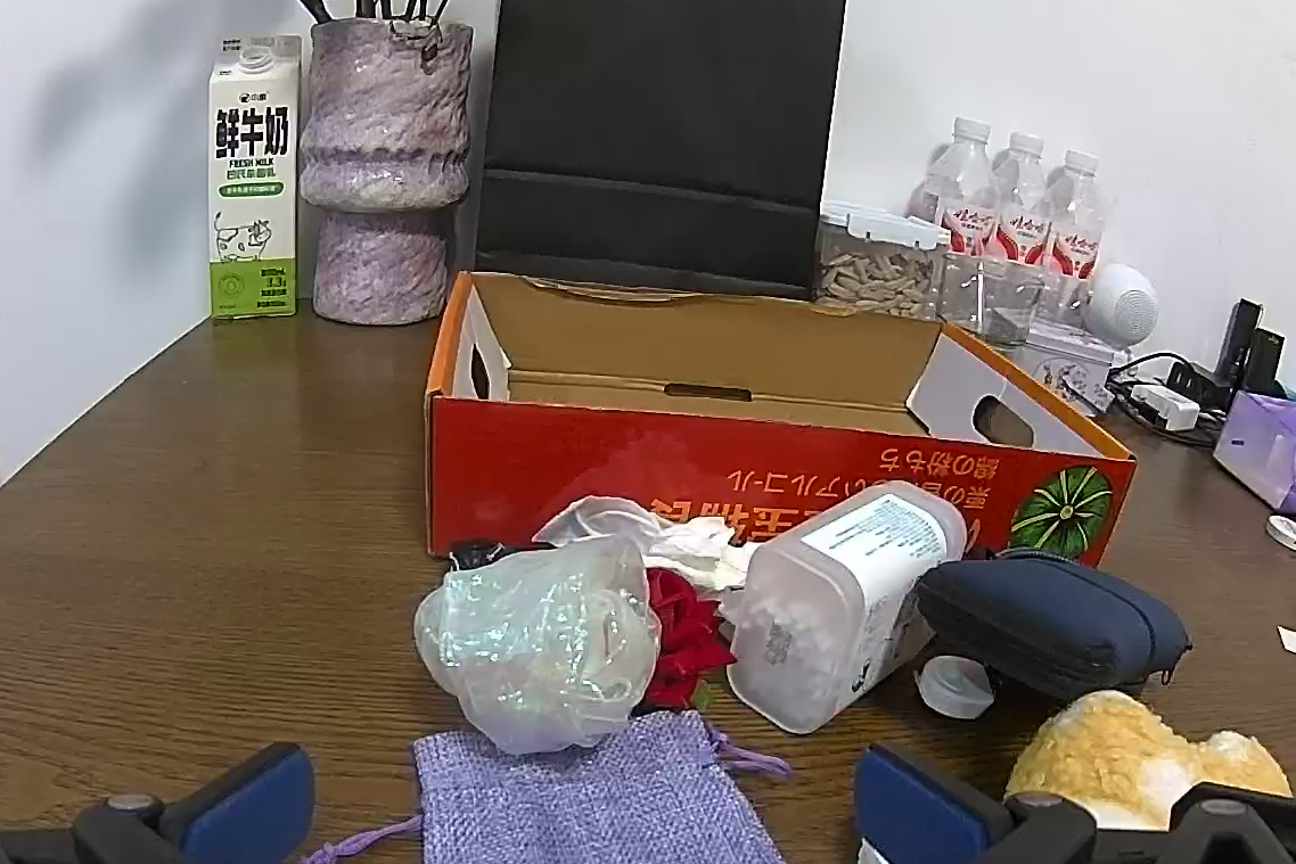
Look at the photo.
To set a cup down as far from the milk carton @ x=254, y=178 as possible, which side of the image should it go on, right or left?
right
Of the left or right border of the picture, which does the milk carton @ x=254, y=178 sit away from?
right
